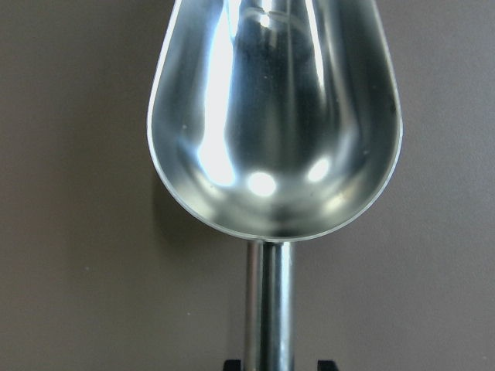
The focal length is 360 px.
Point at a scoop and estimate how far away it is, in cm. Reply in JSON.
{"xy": [275, 119], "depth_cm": 15.3}
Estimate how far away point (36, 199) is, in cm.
17.9
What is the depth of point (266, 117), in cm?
15.3
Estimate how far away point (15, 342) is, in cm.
17.9
